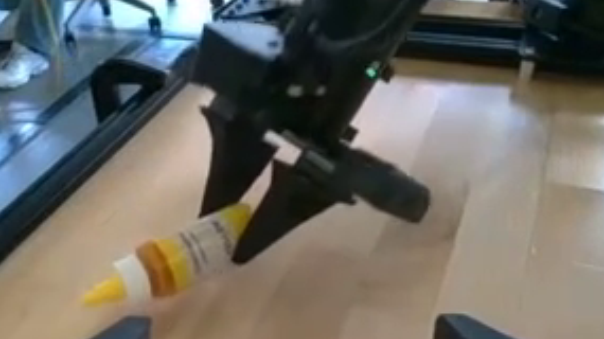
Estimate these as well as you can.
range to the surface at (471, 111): 63.7 cm
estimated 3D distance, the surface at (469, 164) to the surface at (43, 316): 34.2 cm
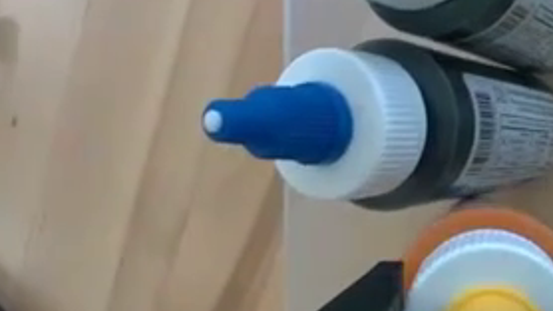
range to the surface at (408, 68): 12.3 cm
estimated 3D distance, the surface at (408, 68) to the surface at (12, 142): 28.3 cm
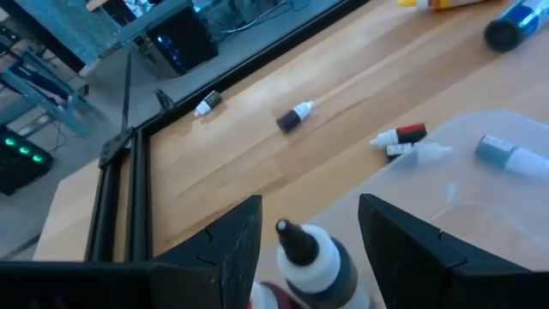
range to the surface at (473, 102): 25.7 cm
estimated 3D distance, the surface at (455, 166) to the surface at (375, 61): 18.0 cm
